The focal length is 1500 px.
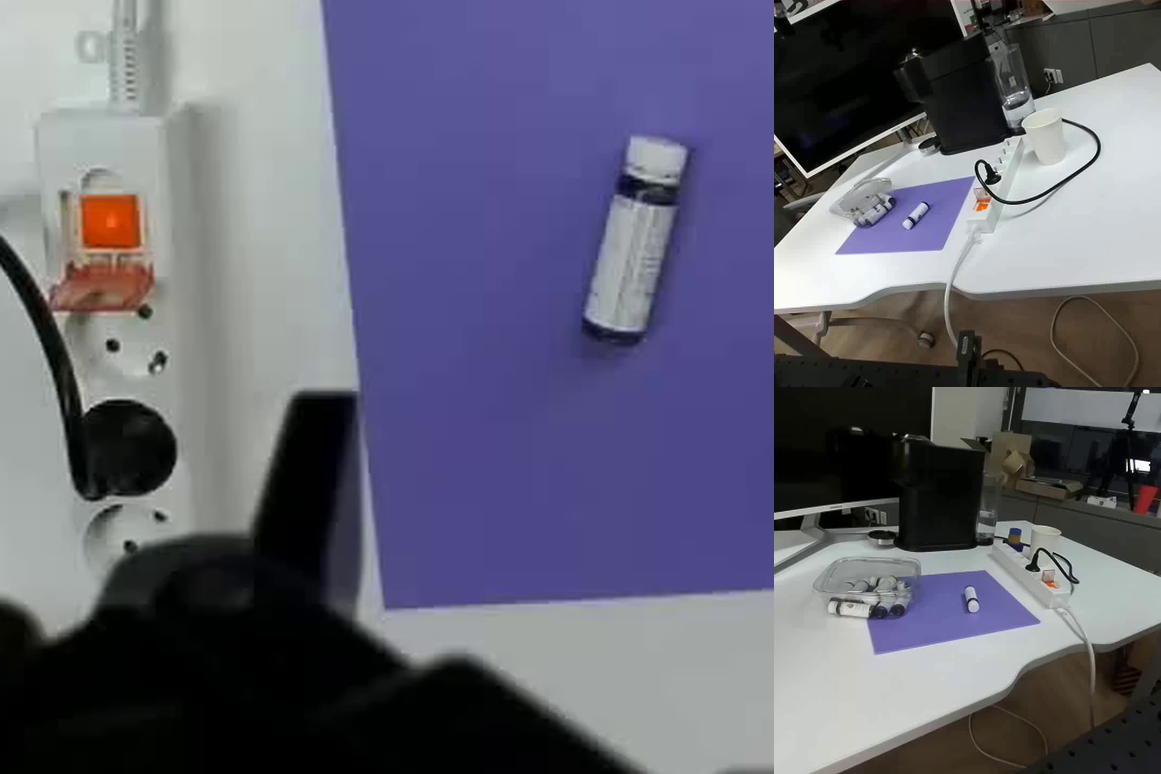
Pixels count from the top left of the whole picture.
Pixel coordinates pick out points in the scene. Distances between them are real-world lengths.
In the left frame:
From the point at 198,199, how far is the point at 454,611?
201mm

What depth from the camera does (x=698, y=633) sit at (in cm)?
62.8

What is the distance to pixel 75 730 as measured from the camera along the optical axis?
0.113 meters

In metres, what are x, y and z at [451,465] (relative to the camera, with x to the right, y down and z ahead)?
(0.027, 0.032, 0.614)

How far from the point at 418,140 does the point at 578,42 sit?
71 millimetres

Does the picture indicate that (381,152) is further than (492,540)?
No

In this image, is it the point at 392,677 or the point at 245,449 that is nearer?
the point at 392,677

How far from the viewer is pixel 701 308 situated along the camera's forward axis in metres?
0.582

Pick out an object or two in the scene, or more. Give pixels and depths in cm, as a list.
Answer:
- small white bottle (631, 242): 55.4 cm
- purple sheet (485, 156): 57.1 cm
- black plug (126, 449): 57.5 cm

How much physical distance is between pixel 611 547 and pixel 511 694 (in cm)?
53.0

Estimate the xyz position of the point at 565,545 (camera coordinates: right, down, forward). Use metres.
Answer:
(0.074, 0.065, 0.621)

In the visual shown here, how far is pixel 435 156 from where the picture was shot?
573 millimetres

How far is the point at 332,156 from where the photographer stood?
0.577 metres

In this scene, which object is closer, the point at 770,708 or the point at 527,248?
the point at 527,248

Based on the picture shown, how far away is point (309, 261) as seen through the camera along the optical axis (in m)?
0.592

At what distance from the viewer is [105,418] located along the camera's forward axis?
57.4cm

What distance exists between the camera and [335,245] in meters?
0.588

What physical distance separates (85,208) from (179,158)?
0.127 feet
